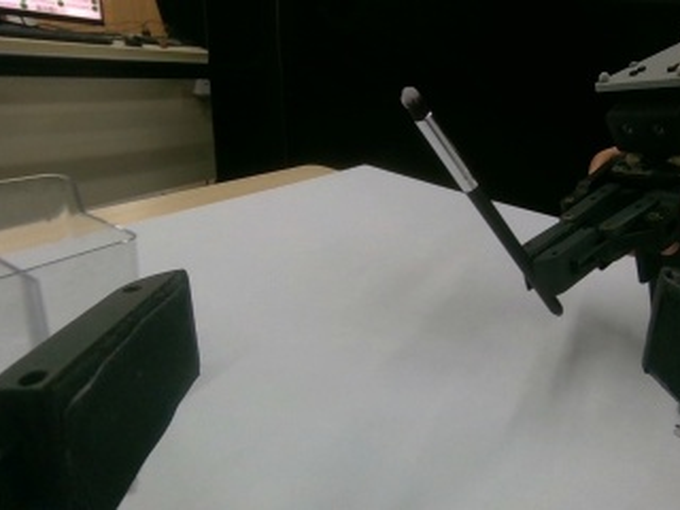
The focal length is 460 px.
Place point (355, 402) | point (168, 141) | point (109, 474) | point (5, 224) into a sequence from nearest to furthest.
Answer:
point (109, 474), point (5, 224), point (355, 402), point (168, 141)

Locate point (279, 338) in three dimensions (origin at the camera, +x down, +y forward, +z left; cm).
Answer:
(5.3, 29.7, 3.8)

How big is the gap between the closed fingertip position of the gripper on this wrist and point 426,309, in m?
0.239

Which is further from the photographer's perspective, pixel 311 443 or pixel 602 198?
pixel 602 198

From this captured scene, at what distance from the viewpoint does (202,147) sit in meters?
1.926

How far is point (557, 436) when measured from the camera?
23.8 cm

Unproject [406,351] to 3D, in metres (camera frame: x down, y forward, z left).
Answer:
(0.062, 0.295, -0.044)

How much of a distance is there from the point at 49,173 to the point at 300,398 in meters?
1.526

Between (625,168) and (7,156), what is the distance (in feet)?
5.149

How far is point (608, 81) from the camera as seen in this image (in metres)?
0.252

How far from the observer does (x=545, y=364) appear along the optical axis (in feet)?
0.970

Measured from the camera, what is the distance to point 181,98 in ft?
5.816

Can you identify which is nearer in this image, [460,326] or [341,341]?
[341,341]

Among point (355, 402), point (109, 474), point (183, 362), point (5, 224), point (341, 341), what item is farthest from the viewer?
point (341, 341)

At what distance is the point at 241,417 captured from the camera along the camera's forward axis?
0.772ft

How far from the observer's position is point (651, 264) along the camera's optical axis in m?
0.246

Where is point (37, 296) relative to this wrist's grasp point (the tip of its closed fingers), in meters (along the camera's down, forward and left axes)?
(0.008, 0.067, 0.130)

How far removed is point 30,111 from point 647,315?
1586 millimetres

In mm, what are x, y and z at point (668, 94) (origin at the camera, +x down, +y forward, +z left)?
(-86, 233, -176)

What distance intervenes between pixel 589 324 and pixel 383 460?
22.2 centimetres

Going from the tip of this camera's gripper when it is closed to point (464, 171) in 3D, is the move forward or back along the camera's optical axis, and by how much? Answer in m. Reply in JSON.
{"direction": "forward", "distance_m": 0.083}

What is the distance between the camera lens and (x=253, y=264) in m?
0.386

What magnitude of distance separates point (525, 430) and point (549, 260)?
0.308ft

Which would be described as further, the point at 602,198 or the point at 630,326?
the point at 630,326

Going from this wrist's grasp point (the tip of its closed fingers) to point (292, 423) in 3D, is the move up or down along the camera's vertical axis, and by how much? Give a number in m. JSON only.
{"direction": "down", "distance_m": 0.077}

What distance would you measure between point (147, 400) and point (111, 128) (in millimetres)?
1736

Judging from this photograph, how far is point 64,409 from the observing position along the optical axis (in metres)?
0.057
